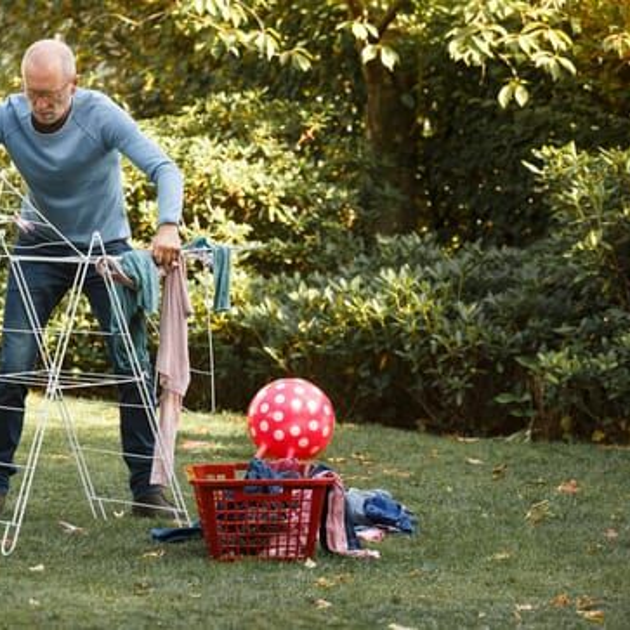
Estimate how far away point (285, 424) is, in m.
8.807
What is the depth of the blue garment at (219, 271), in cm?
918.0
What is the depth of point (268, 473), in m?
8.482
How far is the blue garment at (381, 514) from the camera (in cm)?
922.2
